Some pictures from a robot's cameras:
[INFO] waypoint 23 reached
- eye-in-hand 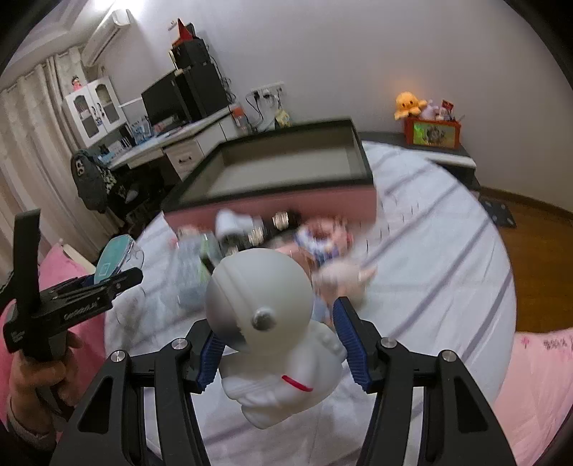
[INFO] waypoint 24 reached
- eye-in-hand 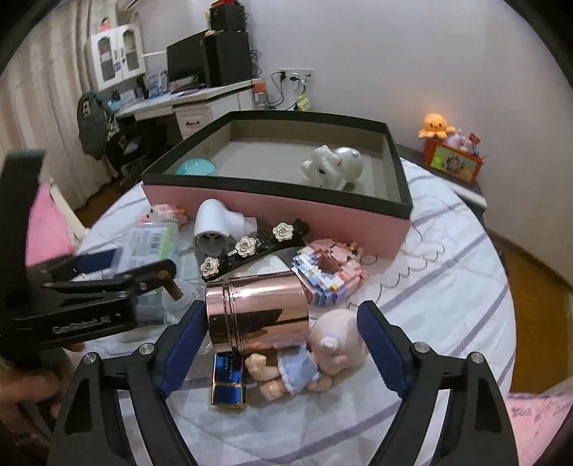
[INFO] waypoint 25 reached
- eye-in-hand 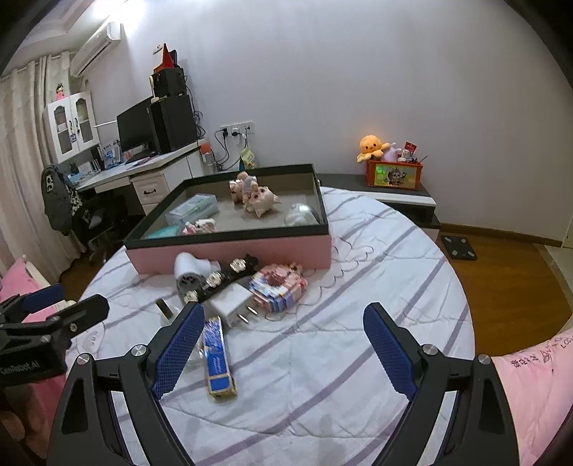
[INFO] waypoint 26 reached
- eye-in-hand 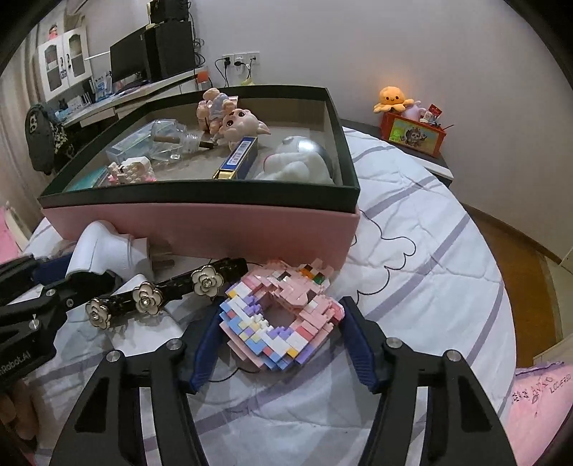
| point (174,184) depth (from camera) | 9.4 cm |
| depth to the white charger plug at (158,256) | 13.1 cm |
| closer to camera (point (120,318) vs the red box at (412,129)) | point (120,318) |
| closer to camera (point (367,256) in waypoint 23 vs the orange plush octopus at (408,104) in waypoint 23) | point (367,256) in waypoint 23 |
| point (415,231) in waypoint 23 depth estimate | 20.6 cm |
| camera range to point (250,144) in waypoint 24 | 35.6 cm |
